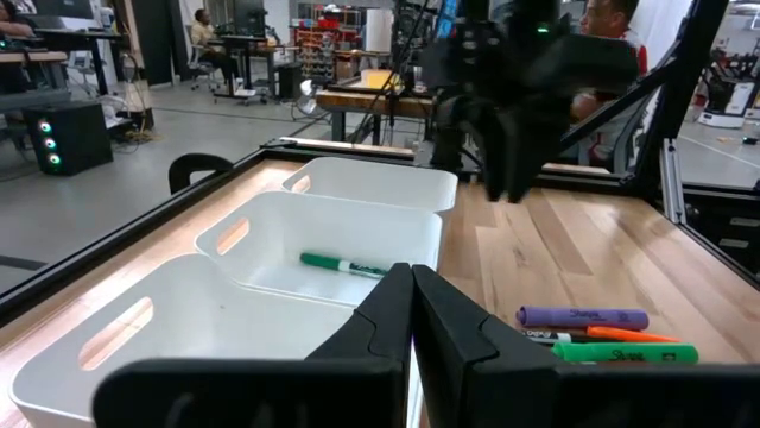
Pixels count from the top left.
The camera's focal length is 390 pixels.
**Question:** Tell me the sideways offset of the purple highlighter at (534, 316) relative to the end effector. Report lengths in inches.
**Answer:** right: 5.1

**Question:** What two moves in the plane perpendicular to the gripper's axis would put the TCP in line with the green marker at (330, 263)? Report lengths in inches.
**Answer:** left: 2.6 / down: 5.3

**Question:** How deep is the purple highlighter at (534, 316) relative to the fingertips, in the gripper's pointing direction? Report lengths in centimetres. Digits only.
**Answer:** 20.4

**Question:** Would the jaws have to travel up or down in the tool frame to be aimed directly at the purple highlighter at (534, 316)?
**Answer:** down

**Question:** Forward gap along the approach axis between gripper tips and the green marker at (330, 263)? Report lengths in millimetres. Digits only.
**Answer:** 279

